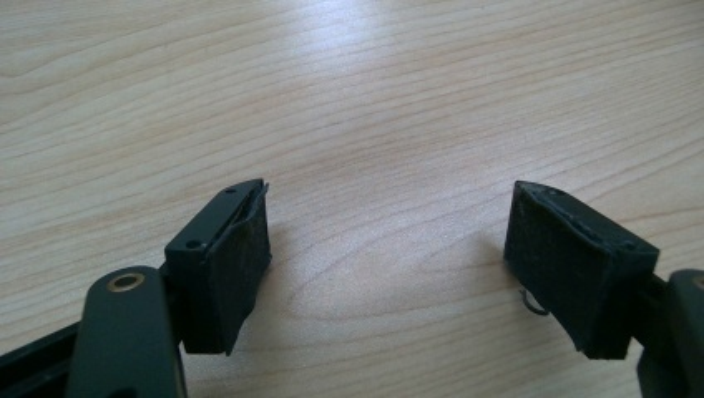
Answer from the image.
Q: From the camera, how far is the surface at (148,143)?
A: 12.9 centimeters
Q: In this picture, how far from the camera is the surface at (186,166)?
A: 12.4 centimeters
Q: The surface at (304,33) — depth?
A: 15.2 centimeters
Q: the depth at the surface at (110,100)?
A: 13.8 centimeters
